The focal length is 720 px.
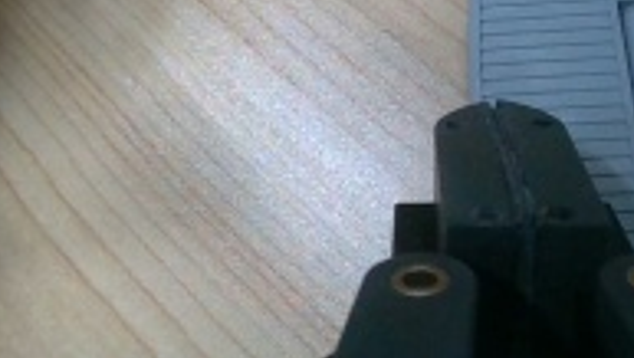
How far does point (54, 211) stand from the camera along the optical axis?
132 millimetres

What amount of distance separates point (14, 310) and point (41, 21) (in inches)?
2.35

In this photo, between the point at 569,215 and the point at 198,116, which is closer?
the point at 569,215

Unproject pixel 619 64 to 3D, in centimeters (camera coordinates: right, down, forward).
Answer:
(5.2, -2.0, 11.6)

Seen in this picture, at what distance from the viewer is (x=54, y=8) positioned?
153 millimetres

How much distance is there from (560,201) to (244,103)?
0.076 meters

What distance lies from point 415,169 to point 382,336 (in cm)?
6.8

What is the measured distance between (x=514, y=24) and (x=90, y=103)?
0.080 metres

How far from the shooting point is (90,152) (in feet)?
0.450

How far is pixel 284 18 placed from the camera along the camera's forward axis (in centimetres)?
14.7

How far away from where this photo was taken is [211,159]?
0.134 m

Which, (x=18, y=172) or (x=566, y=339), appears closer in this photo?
(x=566, y=339)

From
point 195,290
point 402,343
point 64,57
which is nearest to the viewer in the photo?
point 402,343

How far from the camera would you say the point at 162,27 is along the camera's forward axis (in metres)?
0.148

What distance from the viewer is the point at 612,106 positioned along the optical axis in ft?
0.373

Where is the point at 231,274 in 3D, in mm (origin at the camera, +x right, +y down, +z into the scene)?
(-13, 16, 124)

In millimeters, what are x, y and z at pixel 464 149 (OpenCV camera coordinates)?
(19, -4, 88)

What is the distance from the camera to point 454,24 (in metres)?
0.142

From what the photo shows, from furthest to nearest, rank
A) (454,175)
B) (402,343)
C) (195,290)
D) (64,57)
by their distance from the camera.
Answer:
(64,57) → (195,290) → (454,175) → (402,343)

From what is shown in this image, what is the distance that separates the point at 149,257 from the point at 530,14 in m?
0.078

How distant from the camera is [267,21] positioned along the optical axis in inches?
5.78

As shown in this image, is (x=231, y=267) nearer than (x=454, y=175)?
No
